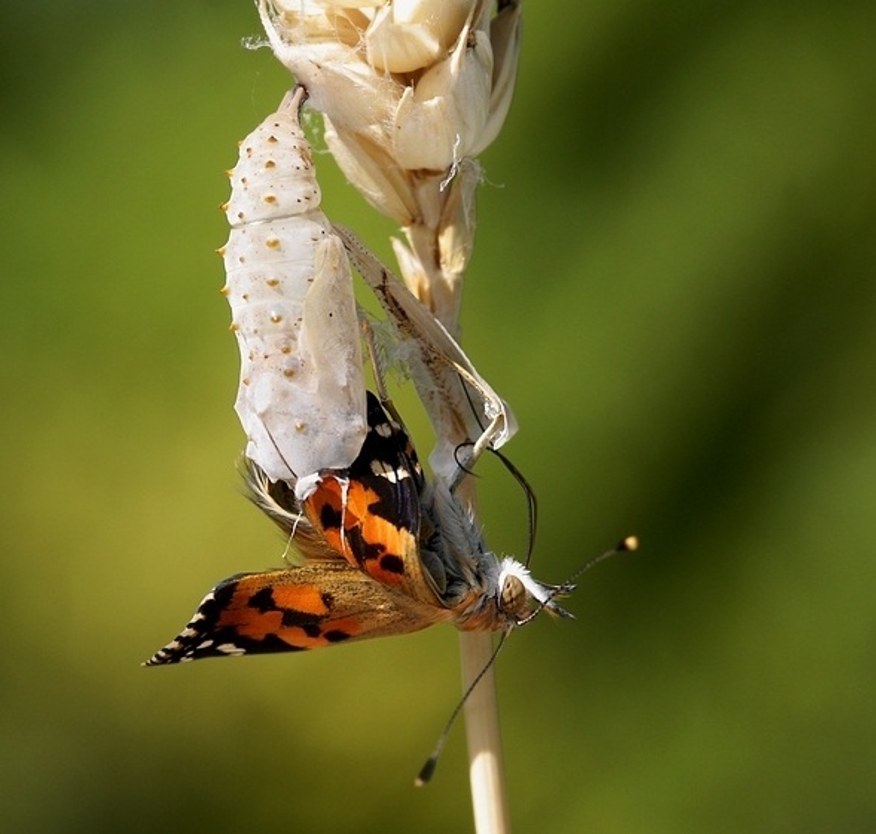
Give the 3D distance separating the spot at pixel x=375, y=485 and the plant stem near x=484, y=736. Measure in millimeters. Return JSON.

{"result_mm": 16}

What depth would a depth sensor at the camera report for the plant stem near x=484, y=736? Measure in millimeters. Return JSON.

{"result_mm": 115}

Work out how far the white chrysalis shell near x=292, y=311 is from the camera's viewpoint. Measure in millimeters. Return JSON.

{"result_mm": 115}

